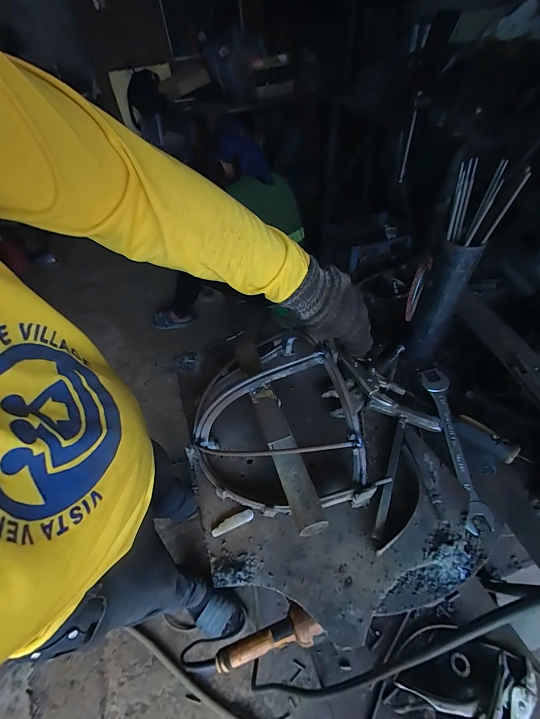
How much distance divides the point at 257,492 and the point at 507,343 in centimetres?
39.9

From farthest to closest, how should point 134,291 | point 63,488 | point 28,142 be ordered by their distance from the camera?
point 134,291 → point 63,488 → point 28,142

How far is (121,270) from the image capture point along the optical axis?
170.8 cm

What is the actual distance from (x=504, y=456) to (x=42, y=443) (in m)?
0.500

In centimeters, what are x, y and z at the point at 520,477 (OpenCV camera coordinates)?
(32.6, 15.3, 41.8)

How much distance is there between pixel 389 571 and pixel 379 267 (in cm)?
178.3

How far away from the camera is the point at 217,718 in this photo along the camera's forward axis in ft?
2.687

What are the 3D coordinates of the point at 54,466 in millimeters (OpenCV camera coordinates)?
(-165, 82, 247)

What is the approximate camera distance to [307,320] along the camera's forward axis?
429 mm

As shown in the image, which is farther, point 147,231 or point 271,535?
point 271,535

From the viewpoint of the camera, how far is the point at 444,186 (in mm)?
1273

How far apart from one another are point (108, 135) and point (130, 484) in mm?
316

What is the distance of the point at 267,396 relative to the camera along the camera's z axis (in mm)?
359

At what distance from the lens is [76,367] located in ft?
0.977

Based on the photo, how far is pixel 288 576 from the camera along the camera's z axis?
0.326 m

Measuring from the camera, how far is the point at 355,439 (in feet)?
1.100

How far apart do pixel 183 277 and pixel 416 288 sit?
4.711 feet

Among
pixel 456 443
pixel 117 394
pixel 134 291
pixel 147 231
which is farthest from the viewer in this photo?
pixel 134 291

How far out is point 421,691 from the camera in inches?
18.18

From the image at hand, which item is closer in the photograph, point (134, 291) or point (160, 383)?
point (160, 383)

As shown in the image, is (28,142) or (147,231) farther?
(147,231)

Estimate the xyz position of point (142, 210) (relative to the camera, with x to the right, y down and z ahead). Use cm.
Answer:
(-11.1, -13.0, 27.9)

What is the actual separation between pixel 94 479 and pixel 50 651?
0.262 metres
